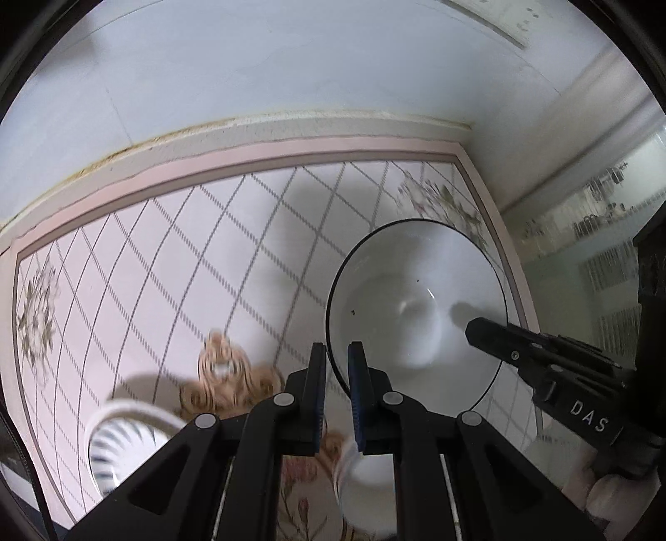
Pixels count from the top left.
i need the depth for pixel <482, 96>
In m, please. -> Roughly 0.288 m.
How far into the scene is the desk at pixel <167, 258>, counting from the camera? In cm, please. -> Approximately 27.1 cm.
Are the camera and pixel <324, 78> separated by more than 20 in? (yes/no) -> No.
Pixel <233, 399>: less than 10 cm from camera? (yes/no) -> No.
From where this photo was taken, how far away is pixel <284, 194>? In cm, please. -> The depth is 32.6 cm.
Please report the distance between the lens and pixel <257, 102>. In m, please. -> 0.264 m or so.
